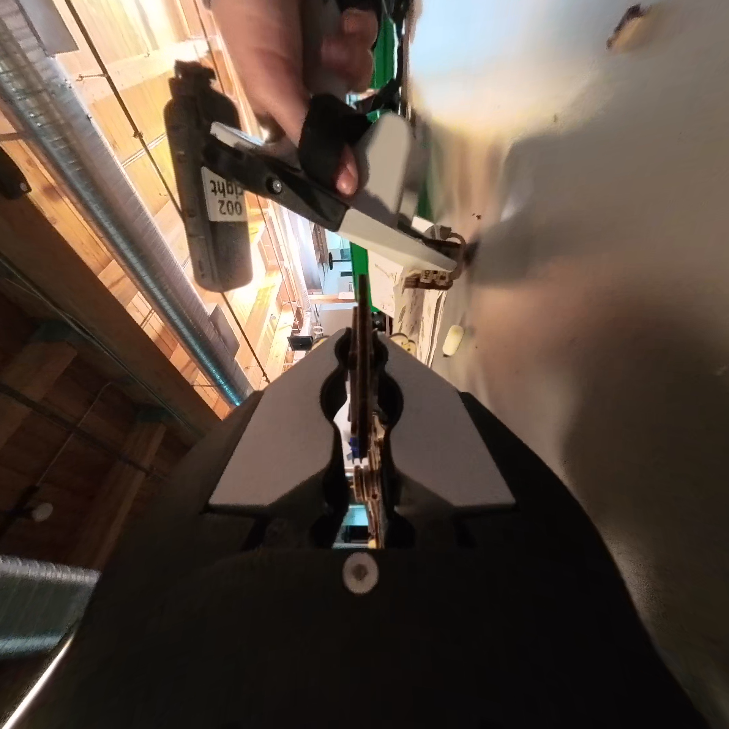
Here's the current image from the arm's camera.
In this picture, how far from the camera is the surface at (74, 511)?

2.66m.

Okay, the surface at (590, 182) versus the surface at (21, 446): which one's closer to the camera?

The surface at (590, 182).

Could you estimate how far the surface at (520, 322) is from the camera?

0.12m.

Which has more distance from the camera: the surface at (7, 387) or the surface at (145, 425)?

The surface at (145, 425).

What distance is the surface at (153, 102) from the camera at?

3.68m.

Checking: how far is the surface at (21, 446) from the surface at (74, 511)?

0.77m.

